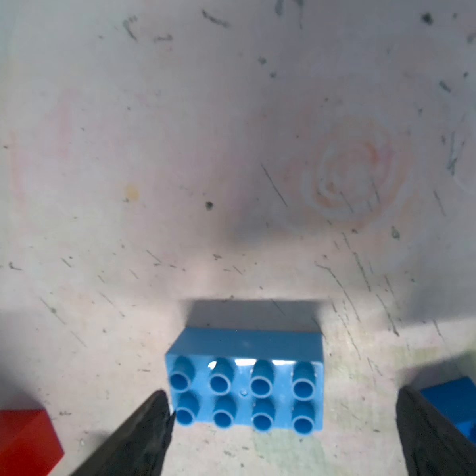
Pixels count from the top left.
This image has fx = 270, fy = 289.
Question: After the dark blue brick @ 469,408 and the light blue brick @ 245,358 trade places, the dark blue brick @ 469,408 ends up on which side of where it started in the image, left or right?
Answer: Left.

Question: Is this statement false or true: the light blue brick @ 245,358 is not to the left of the dark blue brick @ 469,408?
Answer: False.

